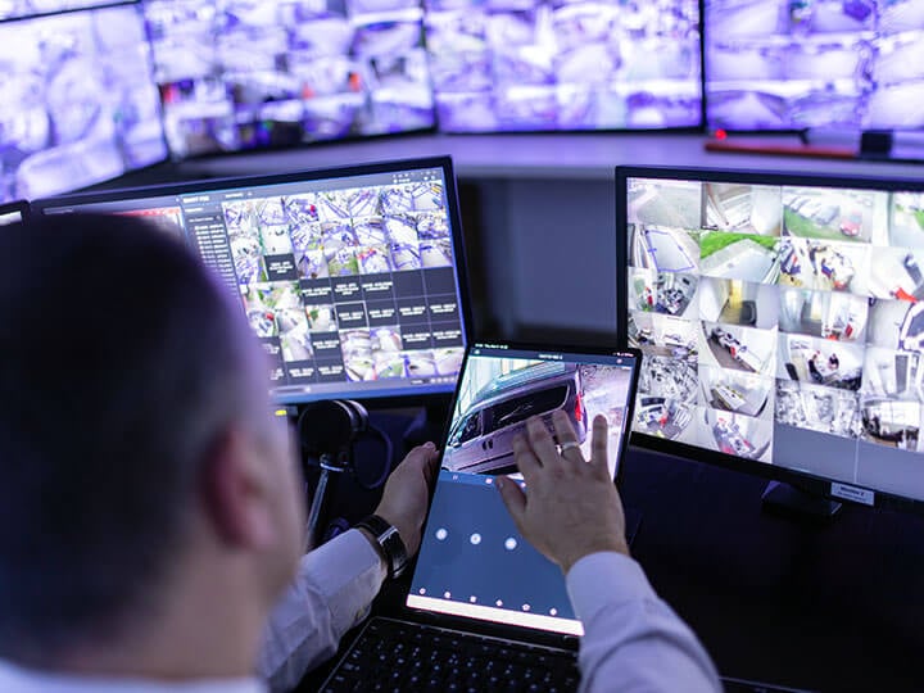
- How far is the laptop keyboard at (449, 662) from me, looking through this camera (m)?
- I'd estimate 1.480 m.
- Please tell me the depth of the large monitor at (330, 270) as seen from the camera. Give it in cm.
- I'd estimate 181.0 cm.
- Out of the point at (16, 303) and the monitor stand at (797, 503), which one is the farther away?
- It would be the monitor stand at (797, 503).
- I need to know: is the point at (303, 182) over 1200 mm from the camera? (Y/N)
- Y
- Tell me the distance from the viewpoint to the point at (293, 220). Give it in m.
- Roughly 1.794 m from the viewpoint.
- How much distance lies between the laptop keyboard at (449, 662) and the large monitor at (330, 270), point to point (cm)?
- I get 55.8 cm.
